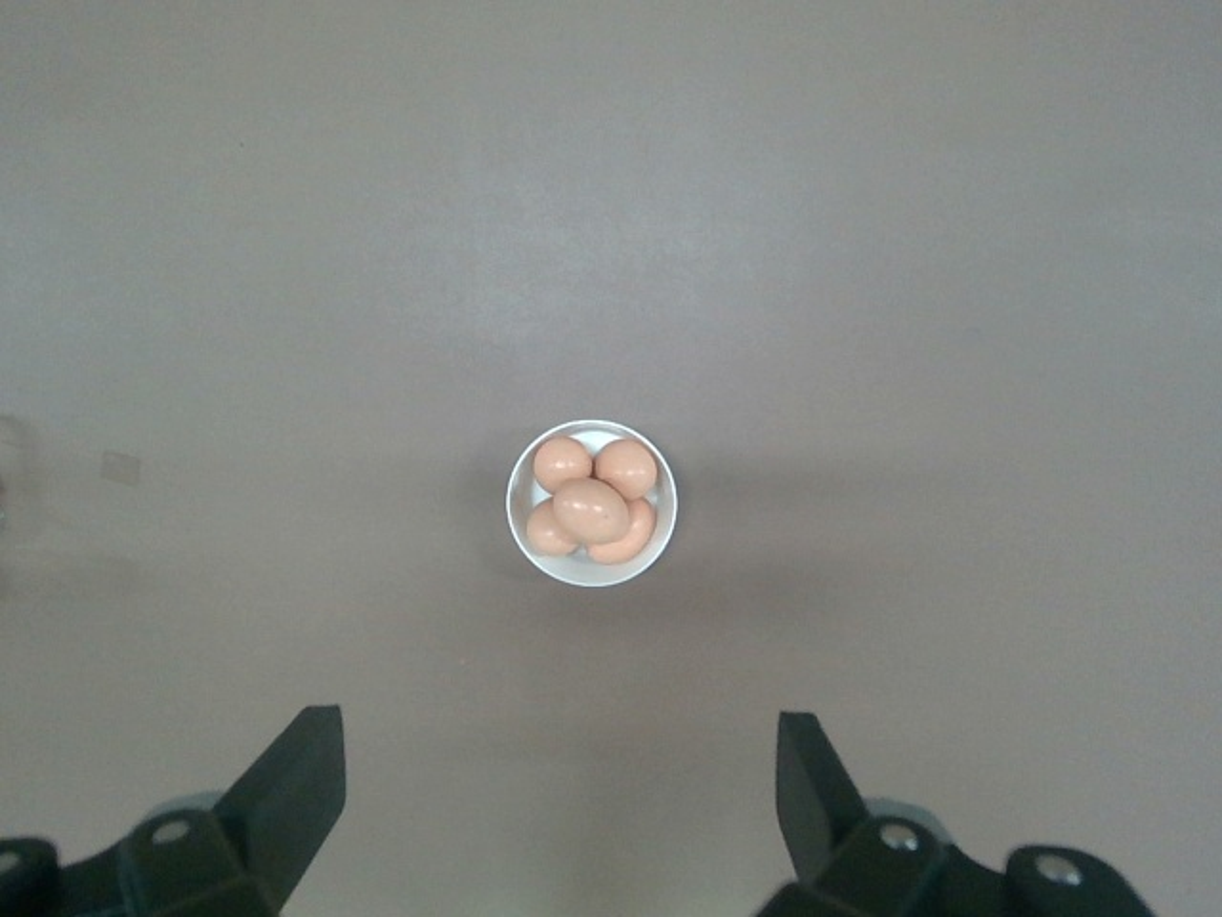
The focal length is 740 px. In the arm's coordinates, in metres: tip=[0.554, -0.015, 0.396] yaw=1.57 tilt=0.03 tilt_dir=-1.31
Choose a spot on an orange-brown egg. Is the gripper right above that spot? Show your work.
Orange-brown egg: pixel (642, 516)
Where the gripper would land: (608, 489)
Error right in the picture ≈ 0.023 m
Error up in the picture ≈ -0.023 m
Picture right, in the arm's axes = (cos(yaw), sin(yaw)) = (cos(1.57), sin(1.57)) = (0.001, 1.000)
Picture up, in the arm's axes = (-sin(yaw), cos(yaw)) = (-1.000, 0.001)
Move = error right × picture right + error up × picture up = 0.023 × (0.001, 1.000) + (-0.023) × (-1.000, 0.001) = (0.023, 0.023) m
Target = tip + move = (0.554, -0.015) + (0.023, 0.023) = (0.577, 0.008) m
Distance to move = √(0.023² + 0.023²) = 0.033 m
Lined up (within 0.02 m)? 0.033 ≥ 0.02, so no
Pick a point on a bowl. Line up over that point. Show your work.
Bowl: pixel (579, 572)
Where the gripper would land: (608, 489)
Error right in the picture ≈ -0.022 m
Error up in the picture ≈ -0.064 m
Picture right, in the arm's axes = (cos(yaw), sin(yaw)) = (cos(1.57), sin(1.57)) = (0.001, 1.000)
Picture up, in the arm's axes = (-sin(yaw), cos(yaw)) = (-1.000, 0.001)
Move = error right × picture right + error up × picture up = -0.022 × (0.001, 1.000) + (-0.064) × (-1.000, 0.001) = (0.064, -0.022) m
Target = tip + move = (0.554, -0.015) + (0.064, -0.022) = (0.618, -0.037) m
Distance to move = √(0.064² + (-0.022)²) = 0.068 m
Already lined up (within 0.02 m)? 0.068 ≥ 0.02, so no
